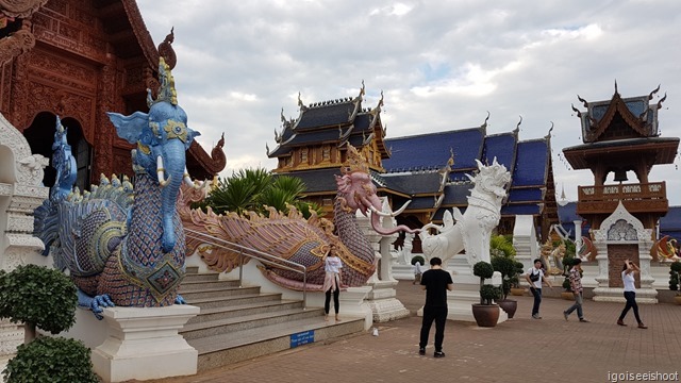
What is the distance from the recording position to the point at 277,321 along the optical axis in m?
7.91

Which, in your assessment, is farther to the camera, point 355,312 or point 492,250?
point 492,250

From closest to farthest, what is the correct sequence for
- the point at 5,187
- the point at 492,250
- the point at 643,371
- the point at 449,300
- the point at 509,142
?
the point at 5,187 < the point at 643,371 < the point at 449,300 < the point at 492,250 < the point at 509,142

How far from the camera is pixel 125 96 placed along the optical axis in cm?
1051

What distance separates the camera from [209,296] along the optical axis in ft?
27.1

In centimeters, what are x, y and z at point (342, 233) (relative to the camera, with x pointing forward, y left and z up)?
(956, -3, -82)

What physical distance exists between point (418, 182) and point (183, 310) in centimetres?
2937

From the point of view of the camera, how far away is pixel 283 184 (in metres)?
14.7

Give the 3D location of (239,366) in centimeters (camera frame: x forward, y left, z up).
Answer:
(586, 120, -208)

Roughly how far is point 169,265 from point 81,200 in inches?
78.3

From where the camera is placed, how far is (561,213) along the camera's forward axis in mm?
56500

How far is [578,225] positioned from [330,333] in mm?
23615

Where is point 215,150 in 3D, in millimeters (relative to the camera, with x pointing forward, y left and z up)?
(11500, 2920, 957)

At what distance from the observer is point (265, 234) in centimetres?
944

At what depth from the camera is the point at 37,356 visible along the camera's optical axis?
326 centimetres

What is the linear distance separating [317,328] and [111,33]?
24.9 feet

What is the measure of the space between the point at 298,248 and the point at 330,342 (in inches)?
80.1

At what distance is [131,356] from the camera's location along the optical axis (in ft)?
15.9

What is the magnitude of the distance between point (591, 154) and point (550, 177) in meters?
14.7

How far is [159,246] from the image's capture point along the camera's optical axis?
16.6 ft

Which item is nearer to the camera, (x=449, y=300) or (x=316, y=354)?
(x=316, y=354)

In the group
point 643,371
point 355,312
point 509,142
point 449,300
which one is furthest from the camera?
point 509,142

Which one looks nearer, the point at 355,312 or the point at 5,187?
the point at 5,187
